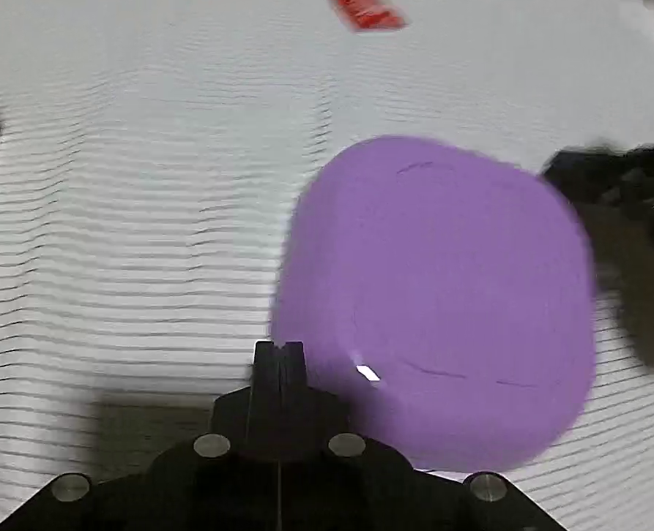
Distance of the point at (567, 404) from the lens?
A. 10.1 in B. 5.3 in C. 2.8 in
B
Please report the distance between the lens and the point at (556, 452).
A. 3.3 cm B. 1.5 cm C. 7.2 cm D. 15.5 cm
D
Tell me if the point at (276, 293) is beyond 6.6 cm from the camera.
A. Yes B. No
A
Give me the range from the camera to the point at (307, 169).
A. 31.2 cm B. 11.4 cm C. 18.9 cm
C
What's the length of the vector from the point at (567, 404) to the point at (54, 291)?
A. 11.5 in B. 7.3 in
B
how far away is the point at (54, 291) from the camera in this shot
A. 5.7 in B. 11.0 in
A
